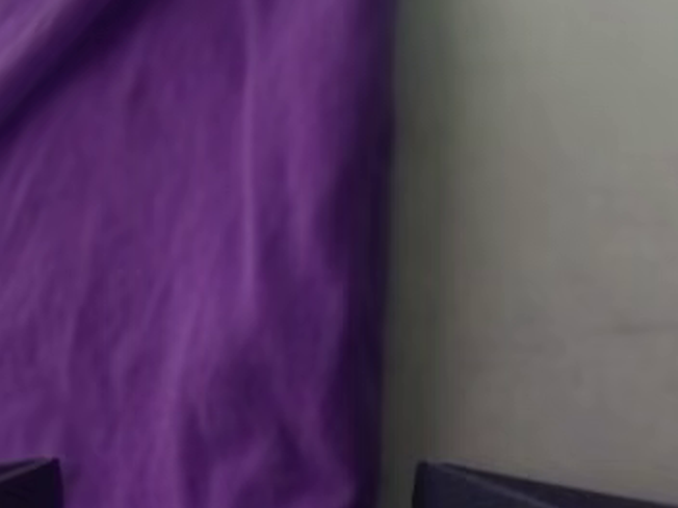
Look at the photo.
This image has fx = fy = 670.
| nearer the camera, the surface at 650,145 or the surface at 486,50 | The surface at 650,145 |
| the surface at 651,110 distance to camera | 12.7 cm |
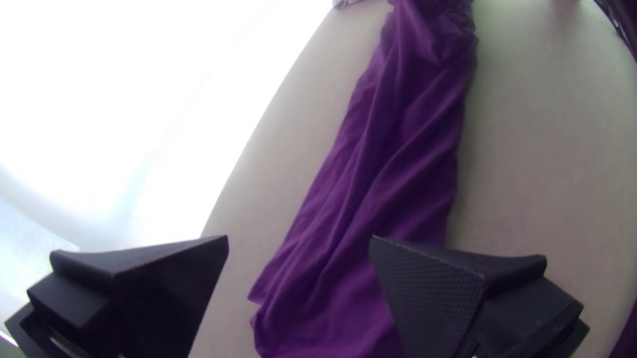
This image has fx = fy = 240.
| nearer the camera, the surface at 311,110 or the surface at 214,271 | The surface at 214,271 |
| the surface at 99,160 distance to camera | 36.0 cm |
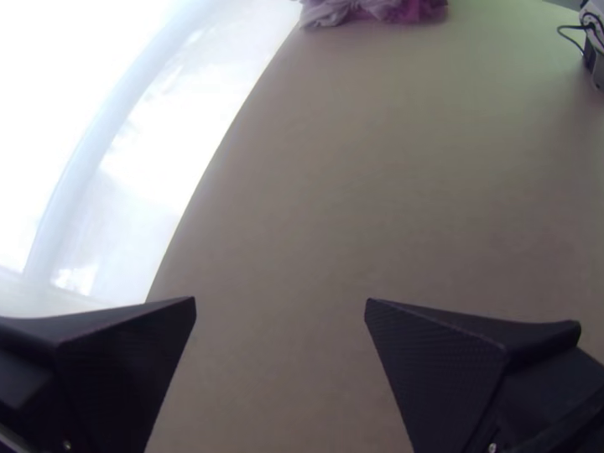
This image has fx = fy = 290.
| nearer the camera, the surface at 100,242 or the surface at 481,229 | The surface at 481,229 |
| the surface at 421,380 distance to camera | 7.0 cm |
